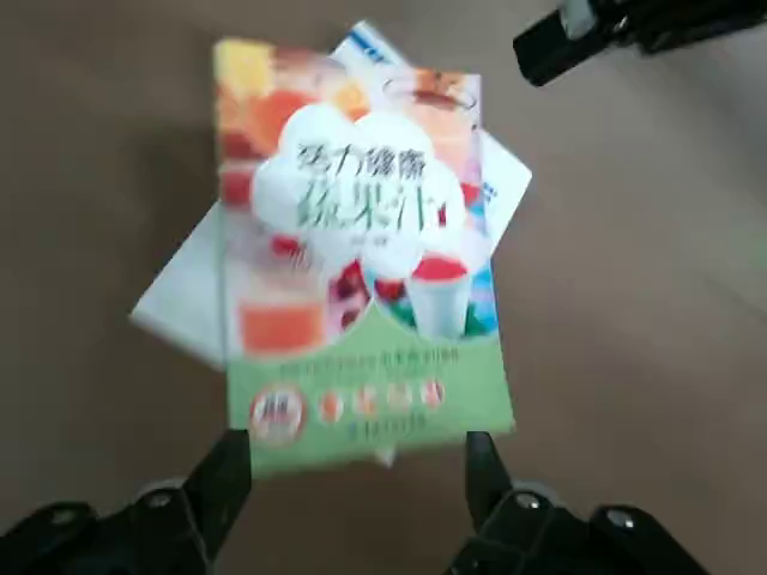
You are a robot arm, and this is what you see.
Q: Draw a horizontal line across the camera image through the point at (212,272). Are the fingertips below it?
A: yes
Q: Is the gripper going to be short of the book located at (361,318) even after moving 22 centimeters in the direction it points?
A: no
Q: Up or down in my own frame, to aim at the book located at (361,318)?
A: up
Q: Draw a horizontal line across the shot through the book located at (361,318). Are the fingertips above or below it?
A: below
